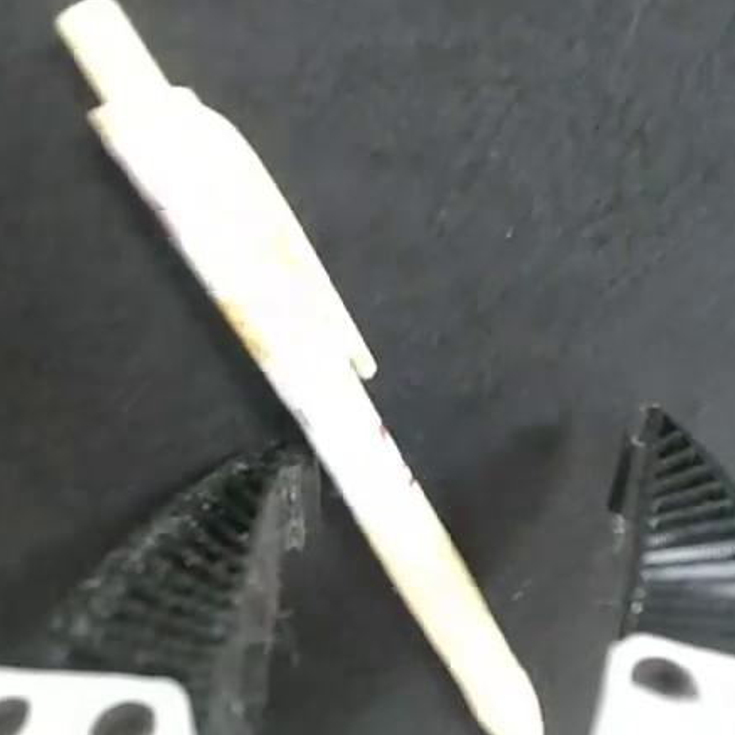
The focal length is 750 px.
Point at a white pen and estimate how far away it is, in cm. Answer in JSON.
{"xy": [200, 175], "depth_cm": 10.2}
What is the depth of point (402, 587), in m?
0.14
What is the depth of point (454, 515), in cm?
14.1
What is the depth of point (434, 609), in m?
0.14
